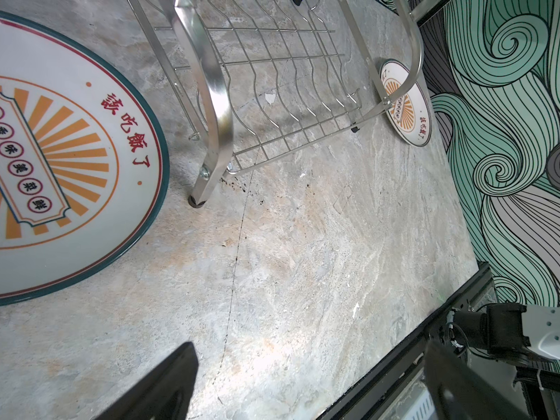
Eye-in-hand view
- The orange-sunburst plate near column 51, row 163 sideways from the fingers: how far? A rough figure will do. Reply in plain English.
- Taken left-right from the claw, the orange-sunburst plate near column 51, row 163 is located 0.21 m to the left.
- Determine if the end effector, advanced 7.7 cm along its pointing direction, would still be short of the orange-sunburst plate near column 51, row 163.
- Yes.
